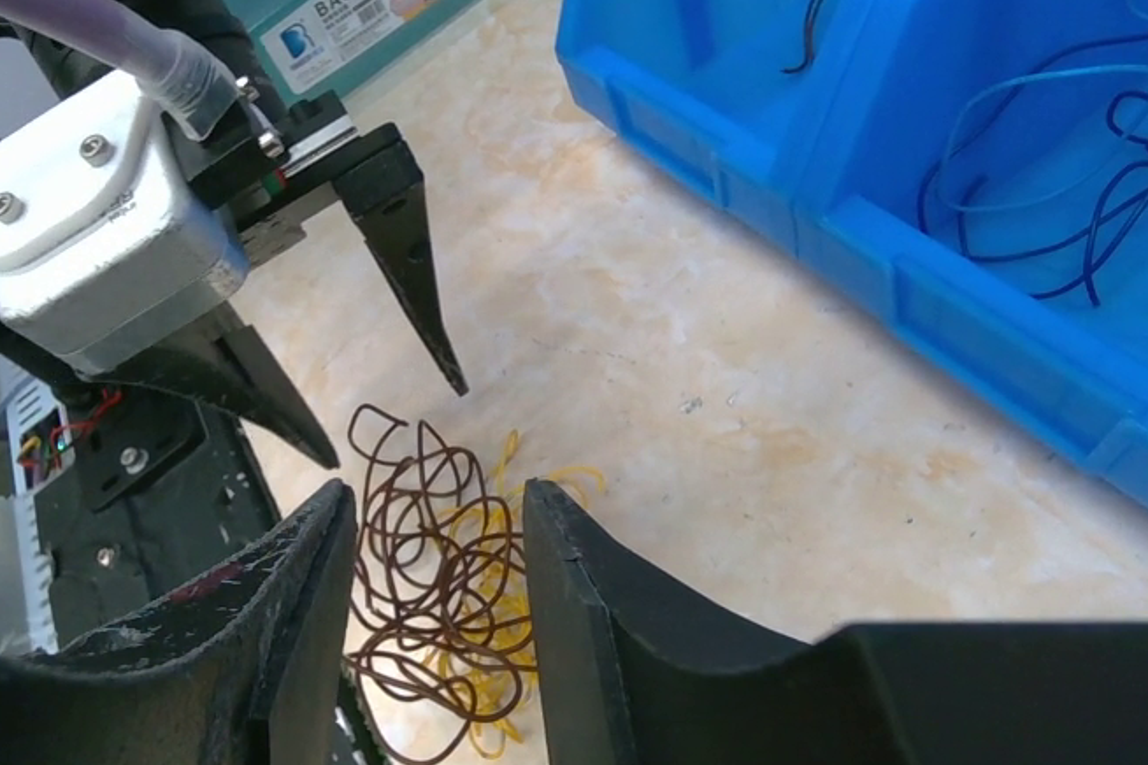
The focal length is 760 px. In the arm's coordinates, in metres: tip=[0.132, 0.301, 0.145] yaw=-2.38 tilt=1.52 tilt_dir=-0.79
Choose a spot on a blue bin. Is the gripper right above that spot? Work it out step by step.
Blue bin: at (810, 146)
Where the gripper would land: (607, 678)
Offset right in the picture ~ 0.102 m
Offset up in the picture ~ 0.131 m
Picture right, in the arm's axes = (cos(yaw), sin(yaw)) = (cos(-2.38), sin(-2.38)) = (-0.724, -0.690)
Picture up, in the arm's axes = (-sin(yaw), cos(yaw)) = (0.690, -0.724)
Move = offset right * picture right + offset up * picture up = 0.102 * (-0.724, -0.690) + 0.131 * (0.690, -0.724) = (0.017, -0.165) m
Target = tip + move = (0.132, 0.301) + (0.017, -0.165) = (0.149, 0.136) m
Distance to move = sqrt(0.017**2 + (-0.165)**2) = 0.166 m
Lined up (within 0.02 m)? 0.166 >= 0.02, so no
